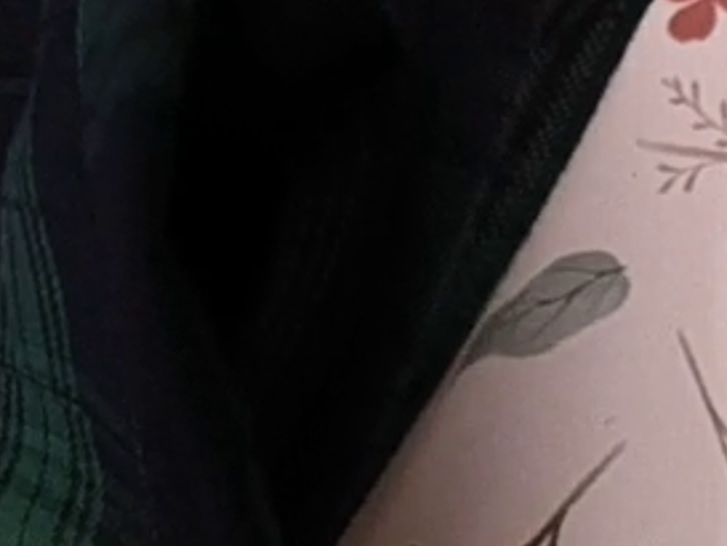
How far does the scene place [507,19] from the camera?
136 millimetres

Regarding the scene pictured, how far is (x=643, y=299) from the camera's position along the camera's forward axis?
13.4 cm

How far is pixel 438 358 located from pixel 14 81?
0.315 feet

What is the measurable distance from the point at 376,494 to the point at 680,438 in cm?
5.0

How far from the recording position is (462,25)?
5.39 inches

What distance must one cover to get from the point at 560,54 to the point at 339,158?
0.126 ft

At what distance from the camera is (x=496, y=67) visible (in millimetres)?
137

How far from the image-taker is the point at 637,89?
136 mm

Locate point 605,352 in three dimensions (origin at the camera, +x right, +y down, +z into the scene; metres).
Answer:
(0.037, 0.012, 0.136)

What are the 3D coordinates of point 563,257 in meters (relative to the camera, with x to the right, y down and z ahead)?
(0.031, -0.002, 0.140)

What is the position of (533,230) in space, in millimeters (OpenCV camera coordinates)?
(27, -7, 142)

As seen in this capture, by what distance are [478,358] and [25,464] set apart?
79 mm

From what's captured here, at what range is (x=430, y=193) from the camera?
140 millimetres

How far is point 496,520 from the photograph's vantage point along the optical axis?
14.1 centimetres

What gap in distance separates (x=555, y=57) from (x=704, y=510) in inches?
2.82

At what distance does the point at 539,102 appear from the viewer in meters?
0.137

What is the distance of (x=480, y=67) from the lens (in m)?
0.137

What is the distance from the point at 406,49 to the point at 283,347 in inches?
1.98
